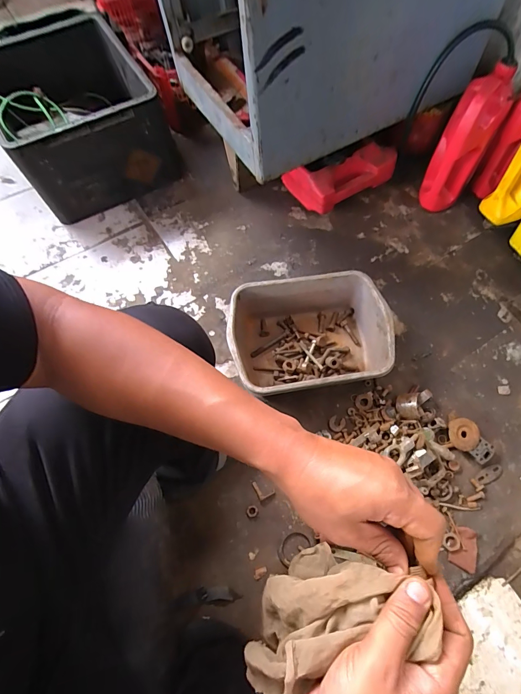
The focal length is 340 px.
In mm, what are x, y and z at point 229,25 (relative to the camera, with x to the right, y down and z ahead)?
(-53, -661, 830)

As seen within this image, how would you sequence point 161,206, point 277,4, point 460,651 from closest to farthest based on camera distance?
point 460,651 → point 277,4 → point 161,206

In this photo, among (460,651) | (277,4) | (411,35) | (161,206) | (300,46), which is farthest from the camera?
(161,206)

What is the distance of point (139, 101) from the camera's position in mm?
873

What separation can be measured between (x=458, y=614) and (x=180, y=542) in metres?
0.569

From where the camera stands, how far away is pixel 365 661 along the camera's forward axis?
17.2 centimetres

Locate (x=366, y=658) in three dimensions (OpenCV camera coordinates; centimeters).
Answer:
(6.4, 18.9, 17.3)

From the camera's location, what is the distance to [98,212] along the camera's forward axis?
100.5 cm

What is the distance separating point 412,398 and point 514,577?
0.414 m

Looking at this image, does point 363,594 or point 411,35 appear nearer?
point 363,594

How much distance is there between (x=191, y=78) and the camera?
852 mm

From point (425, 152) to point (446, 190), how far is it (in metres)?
0.178

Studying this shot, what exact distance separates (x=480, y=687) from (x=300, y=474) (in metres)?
0.694

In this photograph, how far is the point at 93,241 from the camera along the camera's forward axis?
0.971m

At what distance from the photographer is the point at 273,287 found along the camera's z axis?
77.9 centimetres

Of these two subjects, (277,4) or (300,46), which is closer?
(277,4)

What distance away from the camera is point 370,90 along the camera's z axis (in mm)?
746

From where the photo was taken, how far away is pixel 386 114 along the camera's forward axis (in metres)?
0.802

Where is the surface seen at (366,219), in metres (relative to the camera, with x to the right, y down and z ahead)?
(0.304, -0.341, 0.969)

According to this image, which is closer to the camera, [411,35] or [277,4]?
[277,4]

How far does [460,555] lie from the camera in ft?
1.879

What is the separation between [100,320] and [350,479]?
0.217 meters

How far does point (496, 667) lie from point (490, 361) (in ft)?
2.047
